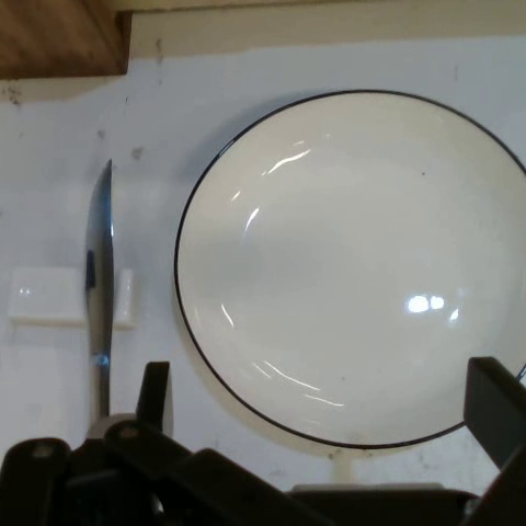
What's the small white block at (46, 296)'s width? It's about 0.043 m across.
What's the z-distance of the shiny metal knife at (100, 227) from the camera? 0.388 m, roughly.
How far away does the small white block at (46, 296) sit from the point where this was shot? 0.370 m.
